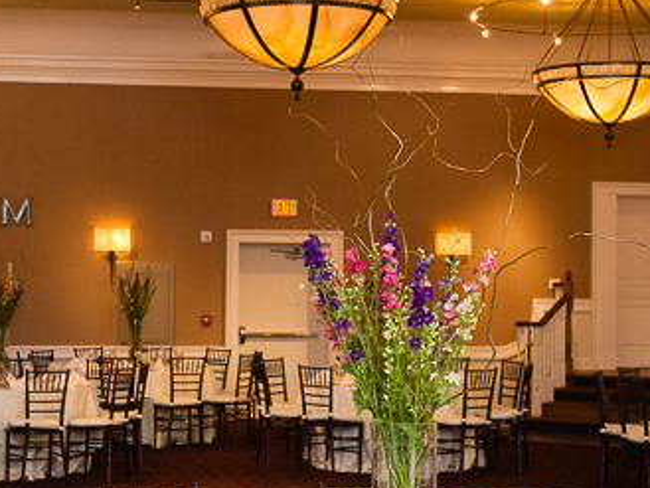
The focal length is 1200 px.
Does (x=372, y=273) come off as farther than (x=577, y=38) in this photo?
No

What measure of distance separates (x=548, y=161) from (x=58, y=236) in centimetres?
602

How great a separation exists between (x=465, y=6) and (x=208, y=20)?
19.3 feet

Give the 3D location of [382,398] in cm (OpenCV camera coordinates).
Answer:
(13, 36, 283)

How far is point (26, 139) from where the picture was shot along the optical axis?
13.8m

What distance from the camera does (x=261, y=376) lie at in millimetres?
11607

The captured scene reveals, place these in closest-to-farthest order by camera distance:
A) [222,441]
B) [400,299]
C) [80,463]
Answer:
[400,299] → [80,463] → [222,441]

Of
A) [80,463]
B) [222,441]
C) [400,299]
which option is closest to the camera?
[400,299]

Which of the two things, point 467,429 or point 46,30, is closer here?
point 467,429

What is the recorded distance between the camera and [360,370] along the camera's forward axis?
2.80 meters

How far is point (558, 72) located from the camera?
11012 millimetres

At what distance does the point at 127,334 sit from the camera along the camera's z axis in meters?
13.8

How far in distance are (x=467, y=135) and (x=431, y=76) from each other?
84 cm

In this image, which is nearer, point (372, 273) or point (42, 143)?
point (372, 273)

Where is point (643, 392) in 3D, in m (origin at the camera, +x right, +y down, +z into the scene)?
(2.51, 1.18, 9.84)

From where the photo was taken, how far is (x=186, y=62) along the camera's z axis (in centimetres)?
1403

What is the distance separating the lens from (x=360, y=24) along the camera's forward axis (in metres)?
7.76

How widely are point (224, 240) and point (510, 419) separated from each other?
4441 millimetres

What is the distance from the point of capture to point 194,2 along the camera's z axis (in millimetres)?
12856

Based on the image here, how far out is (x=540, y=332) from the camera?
46.5ft

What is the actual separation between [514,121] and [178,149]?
4062 mm

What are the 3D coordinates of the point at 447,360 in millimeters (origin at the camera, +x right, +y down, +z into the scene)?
(280, 270, 2814)

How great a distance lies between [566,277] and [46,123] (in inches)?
257
